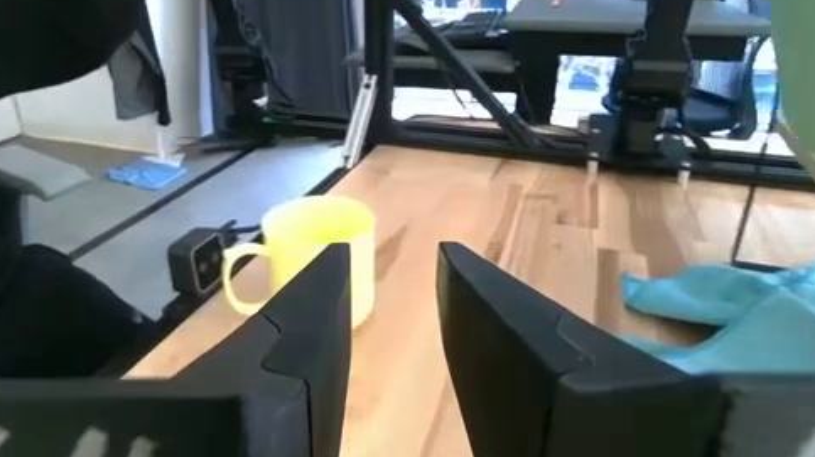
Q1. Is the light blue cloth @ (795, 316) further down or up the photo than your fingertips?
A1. In the photo, the light blue cloth @ (795, 316) appears further down.

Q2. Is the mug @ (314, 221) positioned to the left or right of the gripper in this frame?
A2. Easy: left.

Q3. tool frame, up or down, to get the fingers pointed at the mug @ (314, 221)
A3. To aim directly at the mug @ (314, 221), the end effector must shift, in its own frame, down.

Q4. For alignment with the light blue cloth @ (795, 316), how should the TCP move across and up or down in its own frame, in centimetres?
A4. You'd move 29 cm to the right and 17 cm down.

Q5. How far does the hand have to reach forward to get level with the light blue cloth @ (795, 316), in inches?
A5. 9 in or so.

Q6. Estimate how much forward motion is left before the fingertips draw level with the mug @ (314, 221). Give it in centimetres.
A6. Estimated 31 cm.

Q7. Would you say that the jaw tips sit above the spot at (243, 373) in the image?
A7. Yes.

